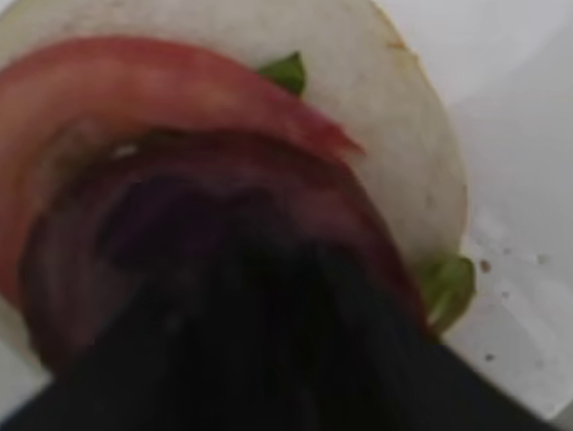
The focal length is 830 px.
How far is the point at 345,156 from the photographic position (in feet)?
0.446

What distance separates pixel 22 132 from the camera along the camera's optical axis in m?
0.130

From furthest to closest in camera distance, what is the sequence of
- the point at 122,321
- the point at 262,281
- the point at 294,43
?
the point at 294,43
the point at 262,281
the point at 122,321

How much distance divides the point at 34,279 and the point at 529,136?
0.325 feet

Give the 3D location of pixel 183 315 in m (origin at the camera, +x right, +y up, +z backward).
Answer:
(-0.012, -0.011, -0.097)

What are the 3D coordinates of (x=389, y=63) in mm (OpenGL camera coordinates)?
(18, 26, -142)

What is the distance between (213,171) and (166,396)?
4.3 centimetres

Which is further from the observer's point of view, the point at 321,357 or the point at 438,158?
the point at 438,158

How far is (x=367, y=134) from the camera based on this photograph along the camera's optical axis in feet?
0.475

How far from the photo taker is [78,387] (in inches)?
3.22

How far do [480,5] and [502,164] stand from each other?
0.033 meters

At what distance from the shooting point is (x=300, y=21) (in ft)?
0.450

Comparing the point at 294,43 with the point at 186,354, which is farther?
the point at 294,43

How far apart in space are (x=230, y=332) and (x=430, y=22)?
7.6 centimetres

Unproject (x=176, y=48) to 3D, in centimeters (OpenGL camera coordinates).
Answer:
(-1.7, 2.6, -12.7)

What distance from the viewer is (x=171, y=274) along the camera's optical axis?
108 millimetres

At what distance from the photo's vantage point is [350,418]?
0.097m

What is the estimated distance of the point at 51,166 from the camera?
13.2 centimetres

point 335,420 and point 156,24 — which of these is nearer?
point 335,420

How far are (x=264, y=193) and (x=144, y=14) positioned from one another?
38mm

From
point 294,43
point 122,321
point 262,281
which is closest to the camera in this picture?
point 122,321

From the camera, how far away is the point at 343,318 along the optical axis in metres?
0.098

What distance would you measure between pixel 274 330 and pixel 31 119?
51 mm
